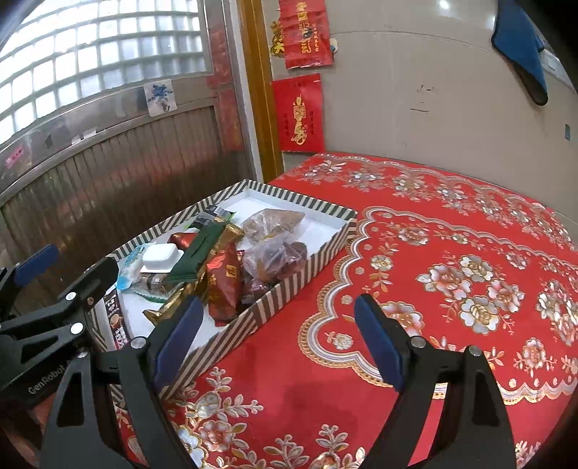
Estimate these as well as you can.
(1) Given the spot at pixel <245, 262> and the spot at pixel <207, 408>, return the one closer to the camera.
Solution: The spot at pixel <207, 408>.
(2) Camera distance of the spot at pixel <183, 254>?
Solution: Around 24.6 centimetres.
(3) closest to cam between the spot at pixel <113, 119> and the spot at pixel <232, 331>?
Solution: The spot at pixel <232, 331>.
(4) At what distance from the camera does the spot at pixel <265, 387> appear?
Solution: Around 14.7 centimetres.
